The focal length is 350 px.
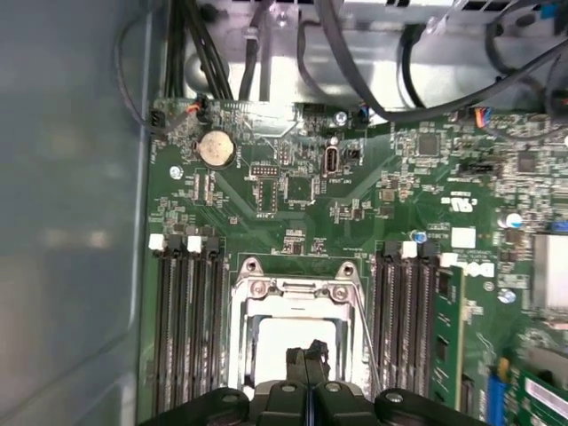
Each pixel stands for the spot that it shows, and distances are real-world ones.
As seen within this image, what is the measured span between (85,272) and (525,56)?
282 mm

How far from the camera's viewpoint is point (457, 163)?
0.207 meters

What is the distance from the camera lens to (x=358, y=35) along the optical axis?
22.2 centimetres

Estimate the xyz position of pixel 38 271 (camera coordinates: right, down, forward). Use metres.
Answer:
(-0.086, 0.019, 0.122)

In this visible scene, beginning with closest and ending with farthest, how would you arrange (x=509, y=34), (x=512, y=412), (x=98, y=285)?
(x=98, y=285)
(x=512, y=412)
(x=509, y=34)

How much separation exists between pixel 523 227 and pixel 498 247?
1.9 cm

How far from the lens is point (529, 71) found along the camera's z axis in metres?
0.188

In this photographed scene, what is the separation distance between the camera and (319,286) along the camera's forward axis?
0.201 m

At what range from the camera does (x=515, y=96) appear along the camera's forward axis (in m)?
0.218

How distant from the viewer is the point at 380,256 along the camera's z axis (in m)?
0.204

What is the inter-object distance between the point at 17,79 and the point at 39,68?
1.2cm

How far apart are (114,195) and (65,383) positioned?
0.086m

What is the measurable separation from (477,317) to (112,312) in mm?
203

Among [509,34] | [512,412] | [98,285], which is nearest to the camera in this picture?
[98,285]

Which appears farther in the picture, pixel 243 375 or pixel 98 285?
pixel 243 375

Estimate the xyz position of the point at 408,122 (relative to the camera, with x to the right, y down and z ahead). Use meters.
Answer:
(0.075, -0.056, 0.208)

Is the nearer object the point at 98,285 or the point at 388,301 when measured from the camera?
the point at 98,285

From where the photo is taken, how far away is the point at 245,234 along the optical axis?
207 mm

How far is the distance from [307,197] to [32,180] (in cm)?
13.4

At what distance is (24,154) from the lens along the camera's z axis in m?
0.114

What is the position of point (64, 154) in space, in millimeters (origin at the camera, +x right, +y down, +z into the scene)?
(-84, -24, 134)

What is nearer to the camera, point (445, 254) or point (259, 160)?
point (445, 254)

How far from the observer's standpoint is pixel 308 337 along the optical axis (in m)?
0.197
